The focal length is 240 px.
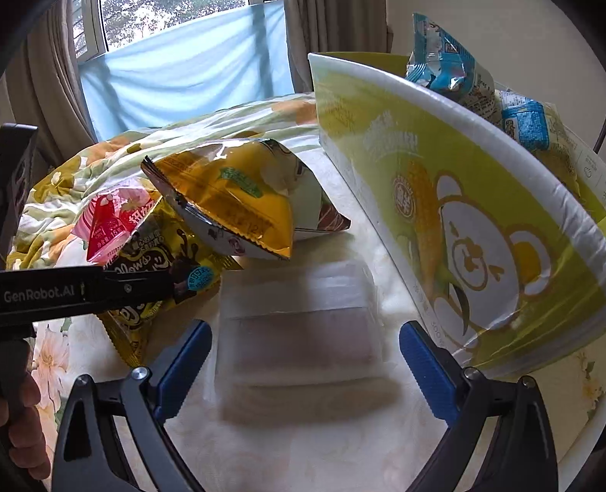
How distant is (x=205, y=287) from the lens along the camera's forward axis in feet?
0.502

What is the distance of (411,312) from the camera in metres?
0.143

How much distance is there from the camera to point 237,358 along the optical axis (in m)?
0.109

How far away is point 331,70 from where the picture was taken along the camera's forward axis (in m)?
0.143

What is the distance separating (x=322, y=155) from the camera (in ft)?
0.905

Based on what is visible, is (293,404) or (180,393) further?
(293,404)

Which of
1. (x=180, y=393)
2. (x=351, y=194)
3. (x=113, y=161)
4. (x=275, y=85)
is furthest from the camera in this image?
(x=275, y=85)

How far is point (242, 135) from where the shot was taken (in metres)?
0.692

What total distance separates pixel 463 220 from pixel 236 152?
11.9 cm

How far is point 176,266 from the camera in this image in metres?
0.147

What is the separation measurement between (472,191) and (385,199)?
8.3 cm

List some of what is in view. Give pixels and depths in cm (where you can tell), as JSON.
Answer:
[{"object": "clear flat packet", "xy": [299, 334]}, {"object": "corn box", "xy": [475, 211], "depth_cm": 6.5}]

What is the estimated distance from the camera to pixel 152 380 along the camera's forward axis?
2.37 inches

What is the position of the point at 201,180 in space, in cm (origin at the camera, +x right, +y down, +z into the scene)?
(-5.5, -3.7, 11.8)

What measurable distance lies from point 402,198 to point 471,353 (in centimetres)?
9.1

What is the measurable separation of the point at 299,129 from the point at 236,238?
2.339ft

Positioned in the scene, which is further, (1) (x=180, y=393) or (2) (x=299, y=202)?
(2) (x=299, y=202)

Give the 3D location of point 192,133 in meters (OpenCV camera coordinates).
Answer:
(-0.423, -0.441, 0.762)
